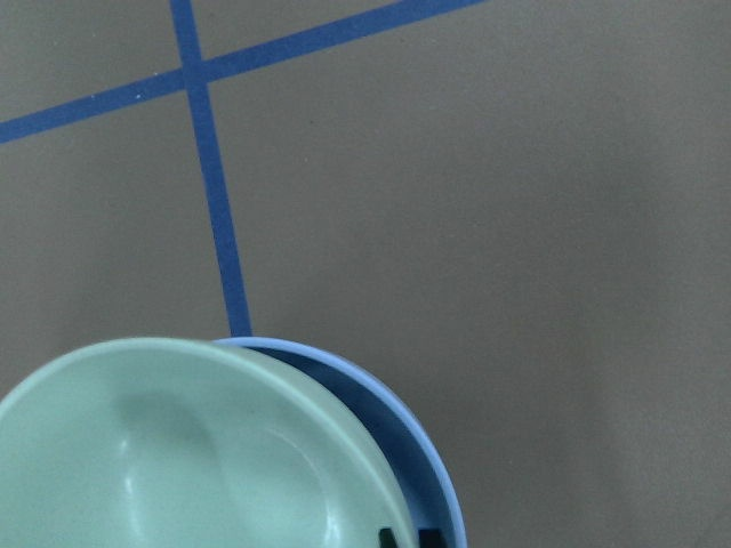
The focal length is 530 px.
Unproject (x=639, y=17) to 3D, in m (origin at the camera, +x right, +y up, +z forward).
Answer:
(0.104, 0.097, 0.200)

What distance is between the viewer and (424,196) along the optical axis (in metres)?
0.215

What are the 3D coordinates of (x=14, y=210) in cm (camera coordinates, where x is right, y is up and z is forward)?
(-16.9, 3.0, 25.3)

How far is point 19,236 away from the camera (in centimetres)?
25.2

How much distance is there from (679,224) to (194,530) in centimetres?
21.1

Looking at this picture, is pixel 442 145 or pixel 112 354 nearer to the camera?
pixel 112 354

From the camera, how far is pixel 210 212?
0.233m

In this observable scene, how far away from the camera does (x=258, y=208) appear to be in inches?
9.02

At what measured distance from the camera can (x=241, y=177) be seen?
0.231m

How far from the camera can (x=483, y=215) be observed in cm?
21.1

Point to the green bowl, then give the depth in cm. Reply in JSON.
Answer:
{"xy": [171, 457], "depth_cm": 18.9}

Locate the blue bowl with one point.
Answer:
(428, 481)

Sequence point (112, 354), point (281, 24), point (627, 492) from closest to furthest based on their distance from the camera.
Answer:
point (112, 354), point (627, 492), point (281, 24)

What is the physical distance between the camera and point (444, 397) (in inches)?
8.42

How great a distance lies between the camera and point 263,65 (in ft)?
0.750

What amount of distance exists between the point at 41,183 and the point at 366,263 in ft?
0.532

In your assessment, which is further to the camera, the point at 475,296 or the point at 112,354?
the point at 475,296

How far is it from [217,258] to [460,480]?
0.139 meters

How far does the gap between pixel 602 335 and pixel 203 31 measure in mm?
212
